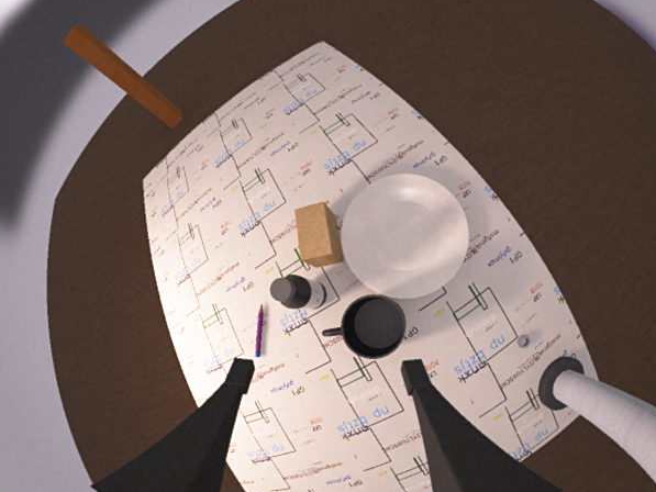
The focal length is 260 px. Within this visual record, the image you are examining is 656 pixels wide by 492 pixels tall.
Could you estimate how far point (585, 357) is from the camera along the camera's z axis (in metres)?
0.255

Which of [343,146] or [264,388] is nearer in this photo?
[264,388]

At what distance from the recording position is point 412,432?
32.3 centimetres

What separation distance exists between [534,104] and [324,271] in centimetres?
153.0

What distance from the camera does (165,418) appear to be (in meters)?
1.197

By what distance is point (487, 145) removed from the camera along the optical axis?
1.026m

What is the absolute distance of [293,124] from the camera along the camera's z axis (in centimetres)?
53.1

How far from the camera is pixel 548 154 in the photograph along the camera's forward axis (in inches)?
35.89

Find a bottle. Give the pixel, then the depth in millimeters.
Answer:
(298, 292), 331 millimeters

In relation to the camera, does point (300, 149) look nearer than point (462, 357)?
No

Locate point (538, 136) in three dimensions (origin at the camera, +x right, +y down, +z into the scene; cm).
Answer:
(108.9, -55.4, 94.3)

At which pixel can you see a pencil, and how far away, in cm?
(258, 332), 42.9 cm

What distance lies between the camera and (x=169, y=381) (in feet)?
4.082

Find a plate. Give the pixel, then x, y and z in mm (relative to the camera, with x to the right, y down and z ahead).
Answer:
(404, 236), at (122, -15, 400)

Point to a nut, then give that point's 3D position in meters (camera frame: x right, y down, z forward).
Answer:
(526, 343), at (0.305, 0.151, 0.299)

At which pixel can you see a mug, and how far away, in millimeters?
(371,326), 383 millimeters

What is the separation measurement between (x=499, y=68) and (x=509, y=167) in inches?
29.78

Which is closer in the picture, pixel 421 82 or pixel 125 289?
pixel 421 82

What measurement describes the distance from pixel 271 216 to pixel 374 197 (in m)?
0.197

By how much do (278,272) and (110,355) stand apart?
85.64 inches

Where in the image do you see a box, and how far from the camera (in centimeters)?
(318,235), 37.2 centimeters

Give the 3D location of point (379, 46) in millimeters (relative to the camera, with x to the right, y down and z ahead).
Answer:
(355, -1346, 1374)

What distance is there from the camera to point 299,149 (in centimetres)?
50.7
